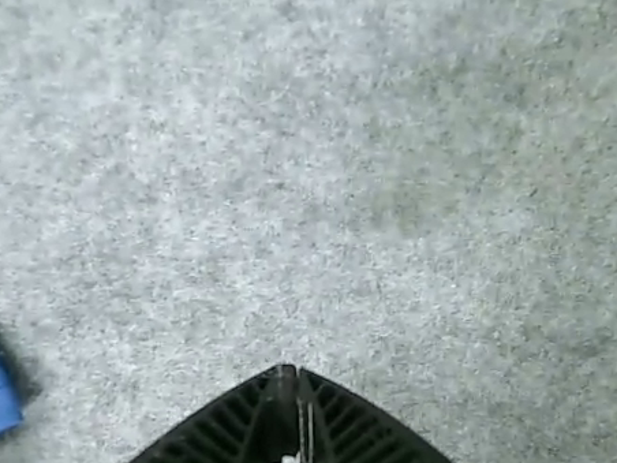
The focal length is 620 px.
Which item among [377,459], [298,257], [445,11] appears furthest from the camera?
[298,257]

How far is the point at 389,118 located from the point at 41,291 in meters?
0.11

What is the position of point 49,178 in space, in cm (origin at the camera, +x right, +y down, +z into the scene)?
(-6.7, -1.4, 16.4)

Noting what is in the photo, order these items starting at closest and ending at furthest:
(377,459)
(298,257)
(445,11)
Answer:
1. (377,459)
2. (445,11)
3. (298,257)

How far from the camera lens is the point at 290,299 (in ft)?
0.56

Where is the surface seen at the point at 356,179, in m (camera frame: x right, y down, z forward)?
(0.013, -0.013, 0.160)

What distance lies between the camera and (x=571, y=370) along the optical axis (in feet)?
0.58

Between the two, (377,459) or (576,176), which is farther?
(576,176)

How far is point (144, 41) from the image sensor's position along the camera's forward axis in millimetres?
151

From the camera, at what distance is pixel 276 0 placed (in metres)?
0.15

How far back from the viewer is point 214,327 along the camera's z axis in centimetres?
17.6

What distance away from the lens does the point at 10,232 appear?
0.17 metres

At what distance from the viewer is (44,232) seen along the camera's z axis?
16.9 cm

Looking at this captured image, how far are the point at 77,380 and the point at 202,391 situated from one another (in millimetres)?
37

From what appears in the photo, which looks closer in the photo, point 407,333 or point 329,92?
point 329,92

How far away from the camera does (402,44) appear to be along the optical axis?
149mm

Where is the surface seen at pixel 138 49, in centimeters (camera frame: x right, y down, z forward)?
(-4.1, -4.3, 15.2)

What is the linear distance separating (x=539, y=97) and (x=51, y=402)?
16.1 centimetres

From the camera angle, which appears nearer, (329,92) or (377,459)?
(377,459)

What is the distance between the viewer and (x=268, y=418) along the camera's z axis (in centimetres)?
11.3

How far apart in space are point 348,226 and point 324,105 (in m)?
0.03
